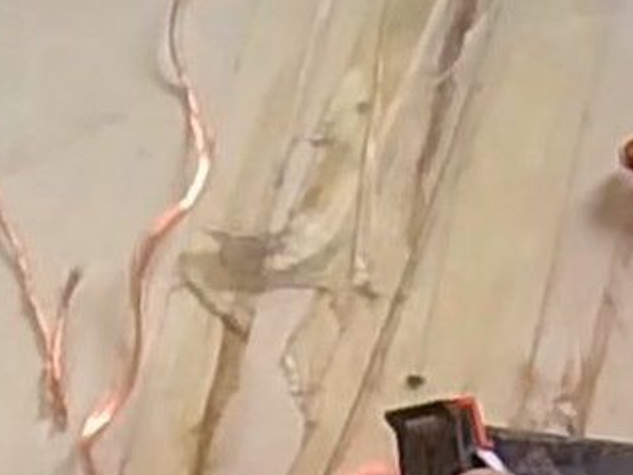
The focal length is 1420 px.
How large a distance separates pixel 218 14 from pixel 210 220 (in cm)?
5.9

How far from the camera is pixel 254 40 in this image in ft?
1.194

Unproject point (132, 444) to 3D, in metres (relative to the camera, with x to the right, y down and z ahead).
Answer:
(-0.042, 0.047, 0.324)

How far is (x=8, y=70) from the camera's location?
36.3cm

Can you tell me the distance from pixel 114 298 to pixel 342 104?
75mm

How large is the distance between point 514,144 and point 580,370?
0.060 meters

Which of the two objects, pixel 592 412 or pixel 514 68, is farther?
pixel 514 68

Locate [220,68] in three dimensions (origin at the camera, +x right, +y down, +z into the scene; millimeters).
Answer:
(-24, -43, 362)

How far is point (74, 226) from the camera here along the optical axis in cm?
34.5

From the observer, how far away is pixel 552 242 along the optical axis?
342mm

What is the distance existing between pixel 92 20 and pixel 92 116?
0.027 m

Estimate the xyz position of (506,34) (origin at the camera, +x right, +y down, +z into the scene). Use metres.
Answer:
(0.049, -0.052, 0.362)

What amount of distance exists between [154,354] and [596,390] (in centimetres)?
10.3

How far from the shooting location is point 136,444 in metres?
0.324

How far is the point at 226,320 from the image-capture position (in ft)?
1.101

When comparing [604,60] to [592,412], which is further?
[604,60]

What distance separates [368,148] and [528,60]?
4.7 cm

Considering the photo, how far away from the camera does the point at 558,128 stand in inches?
13.85

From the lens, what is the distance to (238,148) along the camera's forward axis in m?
0.353

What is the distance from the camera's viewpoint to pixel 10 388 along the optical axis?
0.330 m
